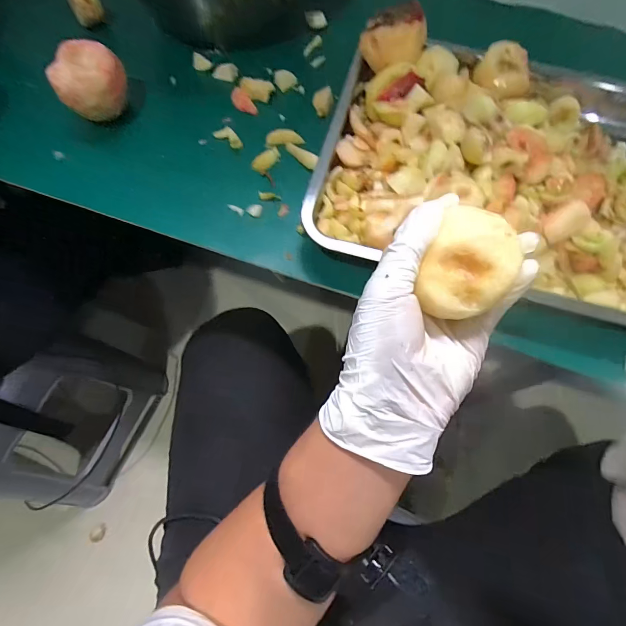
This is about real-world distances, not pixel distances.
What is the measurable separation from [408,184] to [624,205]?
233 millimetres

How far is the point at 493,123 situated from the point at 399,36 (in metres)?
0.174

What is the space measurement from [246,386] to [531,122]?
44.9cm

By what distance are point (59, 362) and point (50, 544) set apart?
0.732 meters

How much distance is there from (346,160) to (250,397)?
0.319 m

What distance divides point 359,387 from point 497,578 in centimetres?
36.5

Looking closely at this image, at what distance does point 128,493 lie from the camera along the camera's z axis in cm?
124.0

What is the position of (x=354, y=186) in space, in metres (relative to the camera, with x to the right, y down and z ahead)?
(0.045, -0.136, 0.396)

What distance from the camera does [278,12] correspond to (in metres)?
0.540

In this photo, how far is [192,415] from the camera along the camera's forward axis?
1.485 ft

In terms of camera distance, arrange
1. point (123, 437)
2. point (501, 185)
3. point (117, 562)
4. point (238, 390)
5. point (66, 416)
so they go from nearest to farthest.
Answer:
point (501, 185), point (238, 390), point (66, 416), point (123, 437), point (117, 562)

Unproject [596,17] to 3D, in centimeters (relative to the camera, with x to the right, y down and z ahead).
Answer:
(76.2, -79.3, 99.1)

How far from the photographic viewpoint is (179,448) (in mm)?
453

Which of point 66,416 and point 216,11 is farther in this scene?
point 66,416

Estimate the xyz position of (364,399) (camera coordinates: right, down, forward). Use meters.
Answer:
(0.029, 0.049, 0.208)

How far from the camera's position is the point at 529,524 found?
0.422 meters

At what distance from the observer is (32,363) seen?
61.7 cm

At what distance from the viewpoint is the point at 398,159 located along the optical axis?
1.299 feet

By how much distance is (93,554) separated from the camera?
1.146 meters

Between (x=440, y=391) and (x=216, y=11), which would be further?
(x=216, y=11)

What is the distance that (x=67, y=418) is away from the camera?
759mm

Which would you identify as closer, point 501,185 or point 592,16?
point 501,185

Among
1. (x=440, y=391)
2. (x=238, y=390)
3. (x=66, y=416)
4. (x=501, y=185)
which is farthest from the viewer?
(x=66, y=416)
